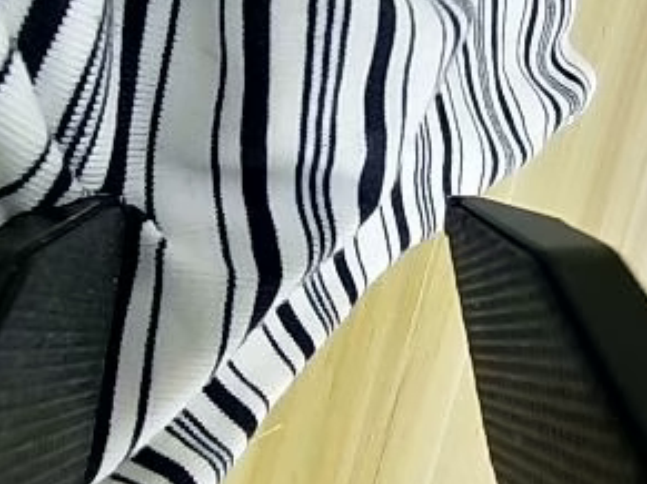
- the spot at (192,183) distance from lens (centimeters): 9.8
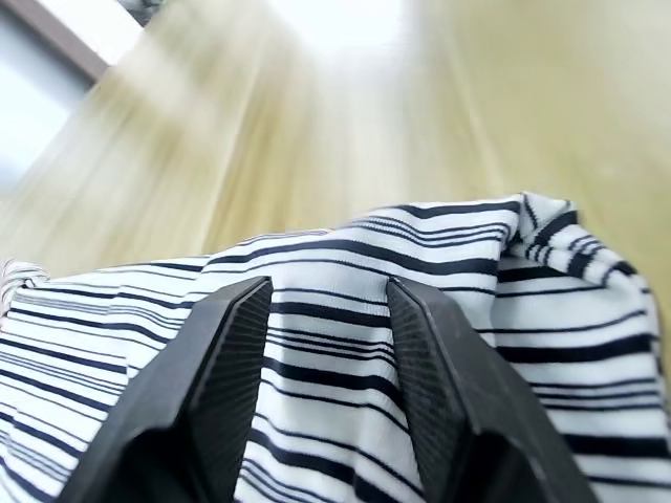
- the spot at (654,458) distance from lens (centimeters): 6.4
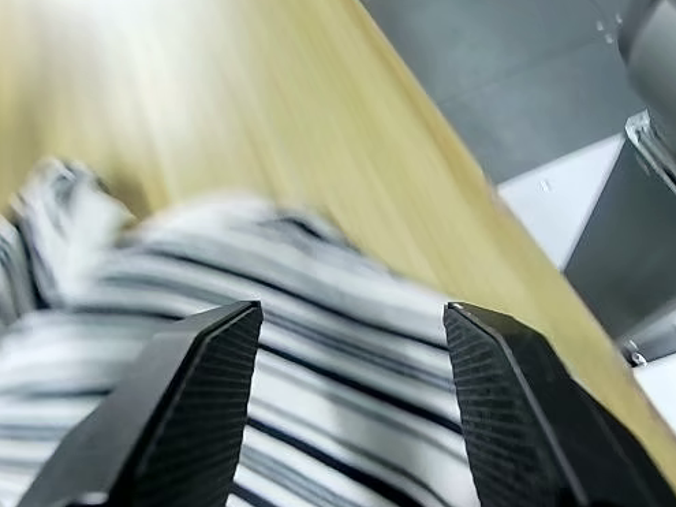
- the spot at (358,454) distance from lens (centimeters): 12.2
